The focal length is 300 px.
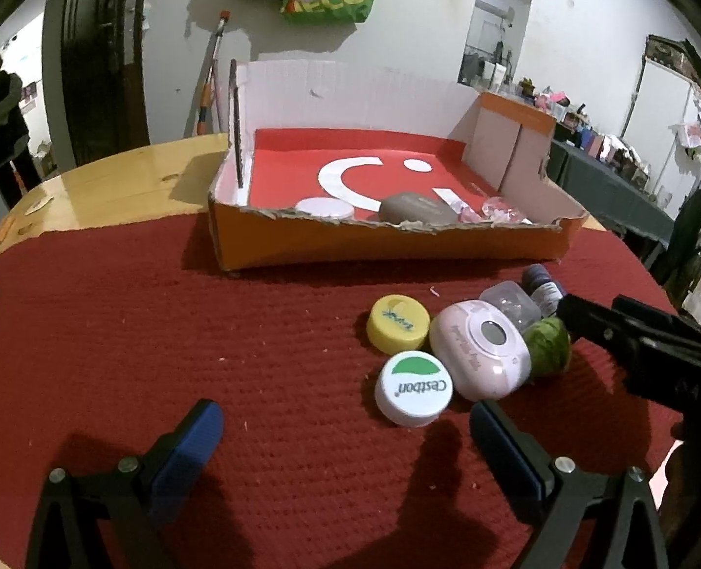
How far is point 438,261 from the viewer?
0.194m

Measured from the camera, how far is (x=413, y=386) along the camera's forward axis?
0.368ft

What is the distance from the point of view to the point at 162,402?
0.341ft

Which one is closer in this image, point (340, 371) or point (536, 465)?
point (536, 465)

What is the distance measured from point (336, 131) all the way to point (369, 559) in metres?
0.355

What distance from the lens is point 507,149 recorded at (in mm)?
275

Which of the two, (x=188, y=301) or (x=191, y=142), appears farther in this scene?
(x=191, y=142)

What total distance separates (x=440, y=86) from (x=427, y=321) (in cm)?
30.1

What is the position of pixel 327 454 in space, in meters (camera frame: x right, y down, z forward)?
(-0.009, 0.064, 0.100)

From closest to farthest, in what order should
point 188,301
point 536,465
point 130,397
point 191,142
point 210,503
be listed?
1. point 536,465
2. point 210,503
3. point 130,397
4. point 188,301
5. point 191,142

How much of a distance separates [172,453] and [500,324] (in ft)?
0.458

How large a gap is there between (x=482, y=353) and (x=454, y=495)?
6.0 centimetres

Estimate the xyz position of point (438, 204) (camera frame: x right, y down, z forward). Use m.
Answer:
(0.063, -0.058, 0.204)

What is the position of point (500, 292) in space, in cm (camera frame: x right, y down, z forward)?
(8.7, 0.3, 15.9)

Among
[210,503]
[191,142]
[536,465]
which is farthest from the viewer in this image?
[191,142]

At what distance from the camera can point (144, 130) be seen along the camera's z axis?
638mm

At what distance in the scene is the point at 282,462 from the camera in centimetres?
9.6

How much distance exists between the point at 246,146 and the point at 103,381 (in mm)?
257

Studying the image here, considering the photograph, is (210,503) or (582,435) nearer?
(210,503)

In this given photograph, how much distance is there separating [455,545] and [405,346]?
0.297 feet

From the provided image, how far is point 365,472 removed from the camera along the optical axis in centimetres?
9.7

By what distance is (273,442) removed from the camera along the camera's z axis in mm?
101

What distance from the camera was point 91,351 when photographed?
0.368 feet
